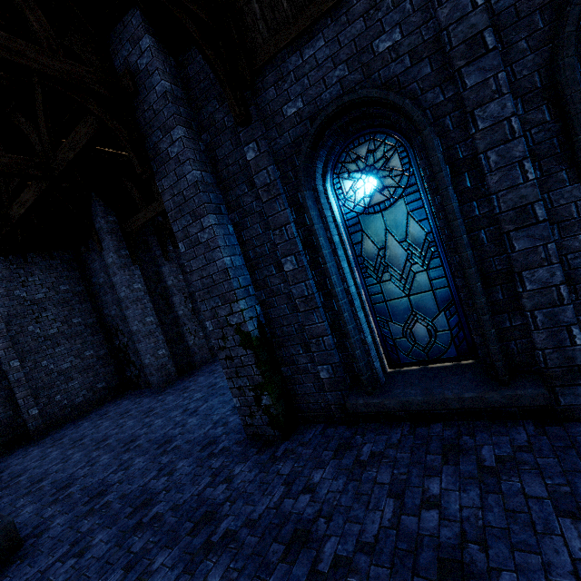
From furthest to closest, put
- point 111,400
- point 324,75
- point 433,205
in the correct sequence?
point 111,400
point 324,75
point 433,205

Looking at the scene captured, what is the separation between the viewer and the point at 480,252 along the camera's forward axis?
362 cm

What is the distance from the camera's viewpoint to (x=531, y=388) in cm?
337

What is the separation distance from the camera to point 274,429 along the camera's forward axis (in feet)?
17.1

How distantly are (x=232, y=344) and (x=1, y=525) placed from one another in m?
4.42

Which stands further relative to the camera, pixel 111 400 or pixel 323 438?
pixel 111 400

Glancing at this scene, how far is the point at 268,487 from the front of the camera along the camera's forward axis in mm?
4105

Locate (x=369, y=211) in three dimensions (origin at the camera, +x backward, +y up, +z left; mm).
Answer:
(-4531, 1225, -1239)

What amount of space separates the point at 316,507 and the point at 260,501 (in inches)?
33.6

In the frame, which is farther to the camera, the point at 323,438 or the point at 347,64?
the point at 323,438

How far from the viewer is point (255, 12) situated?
4.31 meters

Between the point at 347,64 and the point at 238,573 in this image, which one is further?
the point at 347,64

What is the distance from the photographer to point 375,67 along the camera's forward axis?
3.76 m

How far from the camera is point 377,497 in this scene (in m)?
3.34

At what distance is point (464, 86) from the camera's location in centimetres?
332

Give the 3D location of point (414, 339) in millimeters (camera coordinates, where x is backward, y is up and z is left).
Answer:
(-4602, -784, -1963)

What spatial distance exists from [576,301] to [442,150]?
2.32 meters

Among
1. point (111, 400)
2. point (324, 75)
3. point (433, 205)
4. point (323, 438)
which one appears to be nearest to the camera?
point (433, 205)

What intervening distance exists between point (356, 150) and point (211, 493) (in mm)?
5660

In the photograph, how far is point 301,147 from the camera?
14.5ft

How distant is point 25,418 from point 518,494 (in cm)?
1468

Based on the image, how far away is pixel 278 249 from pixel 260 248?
1.38ft

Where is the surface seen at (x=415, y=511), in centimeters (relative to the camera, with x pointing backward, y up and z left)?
(-302, -230, -130)
